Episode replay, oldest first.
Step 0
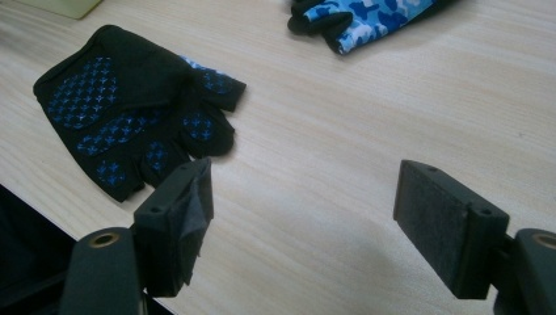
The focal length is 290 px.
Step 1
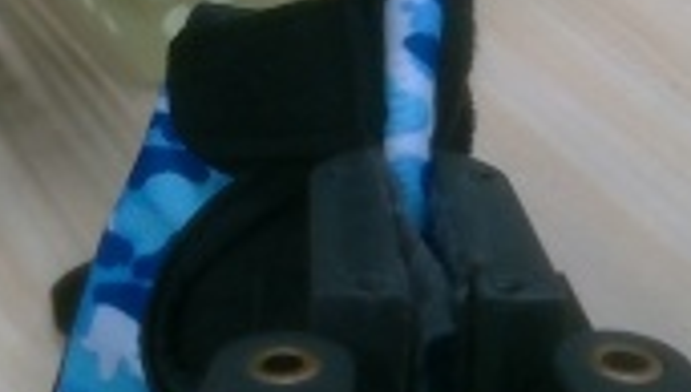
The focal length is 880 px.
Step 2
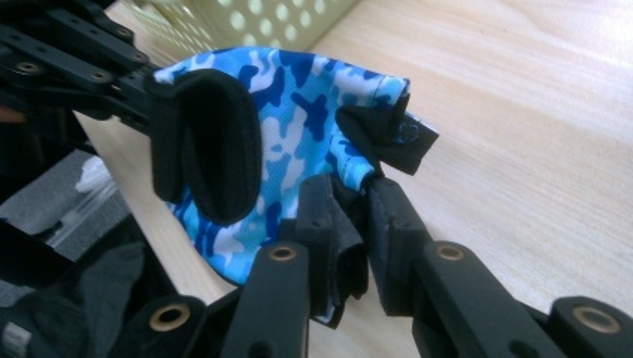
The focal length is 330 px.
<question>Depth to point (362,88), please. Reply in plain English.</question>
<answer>9.4 centimetres or so.</answer>
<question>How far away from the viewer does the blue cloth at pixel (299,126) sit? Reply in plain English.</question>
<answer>10.1 centimetres or so.</answer>
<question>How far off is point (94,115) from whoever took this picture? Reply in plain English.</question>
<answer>It's roughly 14.7 centimetres from the lens.</answer>
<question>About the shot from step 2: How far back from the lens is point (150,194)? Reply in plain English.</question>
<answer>It's 22.3 centimetres away.</answer>
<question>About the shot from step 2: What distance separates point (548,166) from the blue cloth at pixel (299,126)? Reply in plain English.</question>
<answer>My estimate is 11.8 centimetres.</answer>
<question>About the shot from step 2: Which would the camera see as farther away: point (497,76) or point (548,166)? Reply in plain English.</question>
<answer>Point (497,76) is further away.</answer>
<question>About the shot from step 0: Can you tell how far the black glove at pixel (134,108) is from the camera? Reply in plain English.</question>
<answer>Roughly 15.2 centimetres.</answer>
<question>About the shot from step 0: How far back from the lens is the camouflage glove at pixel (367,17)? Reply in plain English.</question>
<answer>Roughly 16.9 centimetres from the viewpoint.</answer>
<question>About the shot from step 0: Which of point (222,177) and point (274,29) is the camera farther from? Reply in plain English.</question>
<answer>Point (274,29) is more distant.</answer>
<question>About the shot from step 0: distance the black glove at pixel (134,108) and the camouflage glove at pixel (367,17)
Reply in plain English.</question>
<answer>I'd say 14.4 centimetres.</answer>
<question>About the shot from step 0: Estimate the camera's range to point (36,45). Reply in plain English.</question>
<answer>20.9 centimetres, roughly.</answer>
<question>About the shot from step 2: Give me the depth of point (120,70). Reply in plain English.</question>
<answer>It's about 16.6 centimetres away.</answer>
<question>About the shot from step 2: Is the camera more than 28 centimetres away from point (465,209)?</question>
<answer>No</answer>
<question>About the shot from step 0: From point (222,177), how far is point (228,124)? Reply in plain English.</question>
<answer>Around 3.1 centimetres.</answer>
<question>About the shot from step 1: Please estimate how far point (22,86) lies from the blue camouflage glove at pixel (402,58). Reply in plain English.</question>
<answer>Best guess: 18.7 centimetres.</answer>
